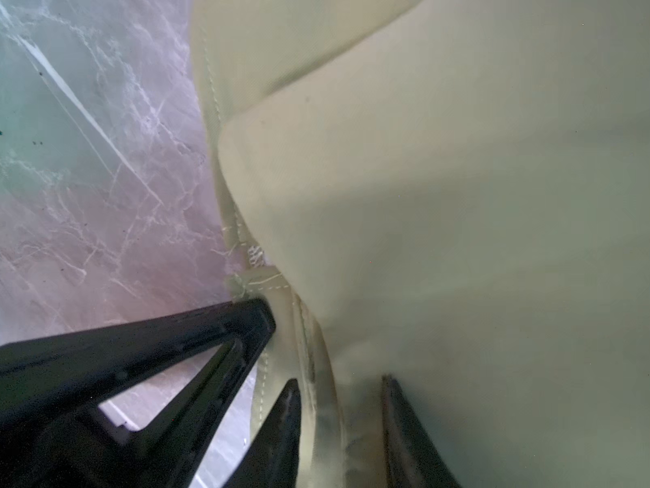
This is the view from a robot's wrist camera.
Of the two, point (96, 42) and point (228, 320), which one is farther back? point (96, 42)
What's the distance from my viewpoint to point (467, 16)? approx. 82 millimeters
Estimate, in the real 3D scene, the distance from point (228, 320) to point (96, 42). approx. 153 millimeters
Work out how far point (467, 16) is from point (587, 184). approx. 60 millimeters
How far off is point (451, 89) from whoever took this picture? approx. 84 millimeters
